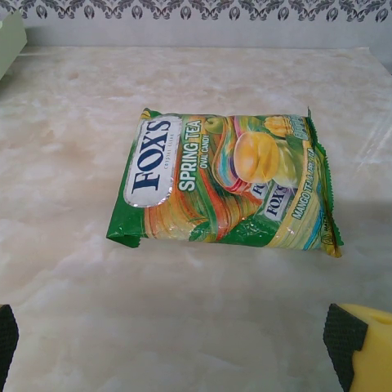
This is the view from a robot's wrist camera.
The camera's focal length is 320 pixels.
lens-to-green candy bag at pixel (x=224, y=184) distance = 21.3 cm
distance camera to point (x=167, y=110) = 31.8 cm
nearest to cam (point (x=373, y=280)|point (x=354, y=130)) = point (x=373, y=280)
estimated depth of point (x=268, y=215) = 20.1 cm
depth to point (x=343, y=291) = 19.5 cm
